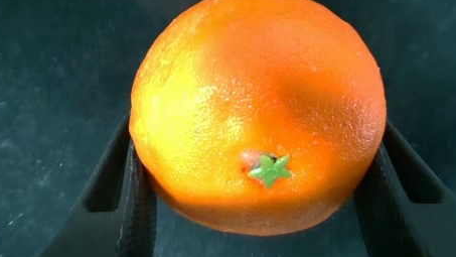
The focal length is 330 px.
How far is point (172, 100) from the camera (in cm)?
7.6
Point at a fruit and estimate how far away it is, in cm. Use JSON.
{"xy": [258, 121], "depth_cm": 7.4}
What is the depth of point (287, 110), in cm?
7.4
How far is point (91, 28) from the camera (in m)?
0.13
